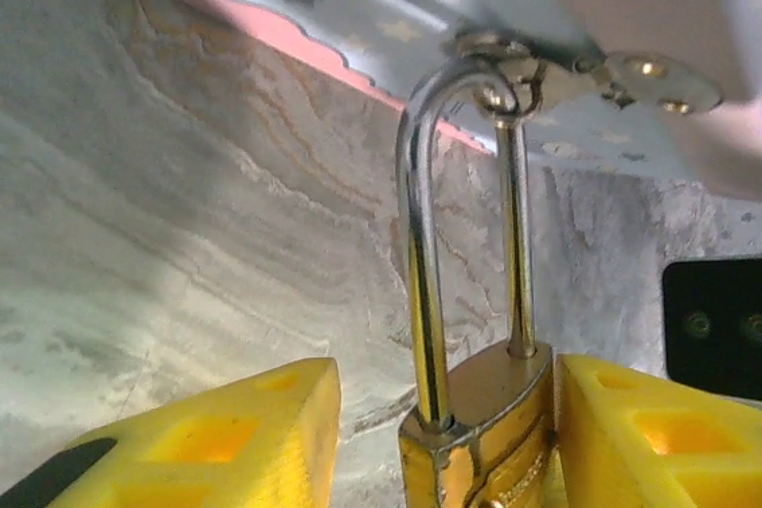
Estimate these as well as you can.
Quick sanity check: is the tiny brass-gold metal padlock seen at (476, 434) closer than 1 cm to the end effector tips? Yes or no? No.
